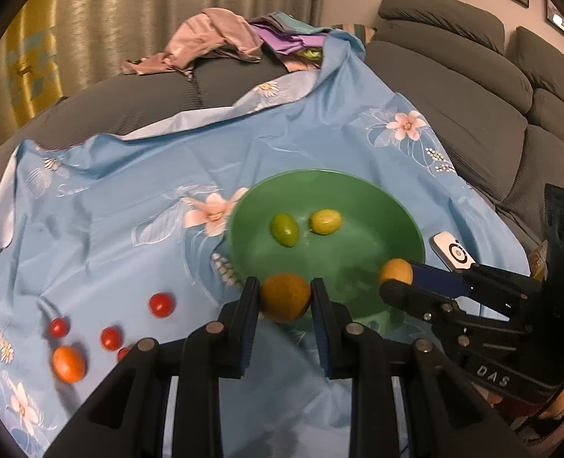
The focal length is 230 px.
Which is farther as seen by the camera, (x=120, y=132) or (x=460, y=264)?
(x=120, y=132)

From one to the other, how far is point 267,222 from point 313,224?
0.199 ft

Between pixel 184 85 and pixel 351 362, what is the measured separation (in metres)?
0.62

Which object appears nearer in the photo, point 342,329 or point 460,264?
point 342,329

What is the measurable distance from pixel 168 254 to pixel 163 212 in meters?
0.06

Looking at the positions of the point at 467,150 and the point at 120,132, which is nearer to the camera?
the point at 120,132

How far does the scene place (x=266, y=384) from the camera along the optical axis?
172mm

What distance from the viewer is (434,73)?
0.52 m

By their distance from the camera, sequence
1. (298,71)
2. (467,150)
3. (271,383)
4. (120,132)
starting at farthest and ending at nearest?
(298,71) → (467,150) → (120,132) → (271,383)

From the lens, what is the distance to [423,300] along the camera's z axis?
11.4cm

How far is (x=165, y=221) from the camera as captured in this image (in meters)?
0.29

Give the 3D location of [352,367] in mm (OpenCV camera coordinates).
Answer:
(23, 47, 65)

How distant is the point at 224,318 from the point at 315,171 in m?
0.24

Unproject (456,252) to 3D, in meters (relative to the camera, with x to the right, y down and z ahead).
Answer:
(0.280, 0.039, 0.290)

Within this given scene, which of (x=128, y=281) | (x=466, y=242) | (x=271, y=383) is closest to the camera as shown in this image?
(x=271, y=383)

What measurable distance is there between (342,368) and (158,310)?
21.9 centimetres

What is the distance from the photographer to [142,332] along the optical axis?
0.686 ft

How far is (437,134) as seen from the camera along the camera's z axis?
50.4cm

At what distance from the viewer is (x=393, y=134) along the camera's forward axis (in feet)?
1.77

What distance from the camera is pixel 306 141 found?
500mm

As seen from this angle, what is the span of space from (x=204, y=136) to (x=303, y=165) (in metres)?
0.25

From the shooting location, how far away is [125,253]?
256 mm

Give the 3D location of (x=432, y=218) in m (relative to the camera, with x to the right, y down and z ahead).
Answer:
(0.281, -0.019, 0.364)
